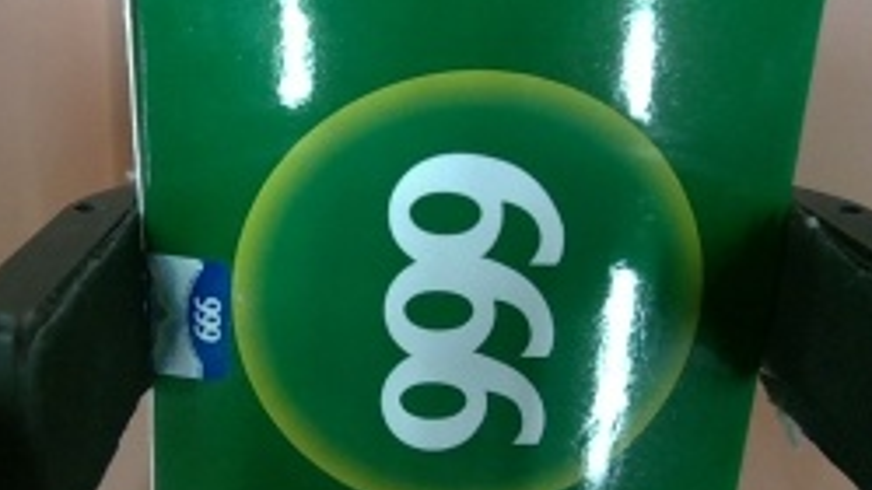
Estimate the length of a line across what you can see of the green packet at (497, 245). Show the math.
True span: about 7.2 cm
Edge pixels: (148, 245), (779, 245)
Span in pixels = 779 - 148 = 631 px
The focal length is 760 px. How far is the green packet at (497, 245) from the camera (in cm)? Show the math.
Depth = focal length * true span / span in pixels = 760 * 7.2 / 631 = 8.7 cm
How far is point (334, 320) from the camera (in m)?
0.087
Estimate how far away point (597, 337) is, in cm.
8.7
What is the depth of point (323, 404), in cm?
8.9
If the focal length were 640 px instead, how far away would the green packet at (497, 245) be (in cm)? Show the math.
Depth = focal length * true span / span in pixels = 640 * 7.2 / 631 = 7.3 cm
